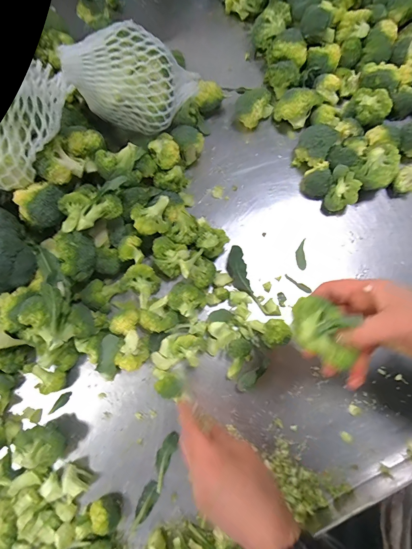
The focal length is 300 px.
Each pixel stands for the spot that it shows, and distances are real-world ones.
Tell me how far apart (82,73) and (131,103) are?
63 mm

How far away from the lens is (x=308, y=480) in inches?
15.09

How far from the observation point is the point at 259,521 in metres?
0.263

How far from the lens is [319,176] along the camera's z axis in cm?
44.6

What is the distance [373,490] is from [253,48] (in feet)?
2.254

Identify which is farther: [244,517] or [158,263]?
[158,263]

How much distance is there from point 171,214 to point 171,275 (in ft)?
0.281

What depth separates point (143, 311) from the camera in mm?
406

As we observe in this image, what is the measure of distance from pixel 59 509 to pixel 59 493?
0.021m

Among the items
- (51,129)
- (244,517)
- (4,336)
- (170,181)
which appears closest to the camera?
(244,517)

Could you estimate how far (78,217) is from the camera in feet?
1.195

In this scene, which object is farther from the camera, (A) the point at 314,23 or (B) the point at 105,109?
(A) the point at 314,23

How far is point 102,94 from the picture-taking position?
1.255 feet

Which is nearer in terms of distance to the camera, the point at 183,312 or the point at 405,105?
the point at 183,312

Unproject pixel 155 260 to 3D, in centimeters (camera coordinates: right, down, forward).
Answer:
(-7.0, -2.0, 42.2)

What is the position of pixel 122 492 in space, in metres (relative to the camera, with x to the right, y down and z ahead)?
(-0.108, 0.282, 0.391)

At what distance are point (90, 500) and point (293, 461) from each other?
26.4cm

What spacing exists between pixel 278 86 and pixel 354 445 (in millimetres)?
539

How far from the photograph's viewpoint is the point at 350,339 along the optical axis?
0.761ft

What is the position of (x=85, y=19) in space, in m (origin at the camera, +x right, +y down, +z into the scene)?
(-0.210, -0.444, 0.528)

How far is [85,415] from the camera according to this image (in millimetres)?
411

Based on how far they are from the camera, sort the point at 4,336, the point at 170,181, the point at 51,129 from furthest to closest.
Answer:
the point at 170,181, the point at 4,336, the point at 51,129

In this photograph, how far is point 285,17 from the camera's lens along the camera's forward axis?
0.501m
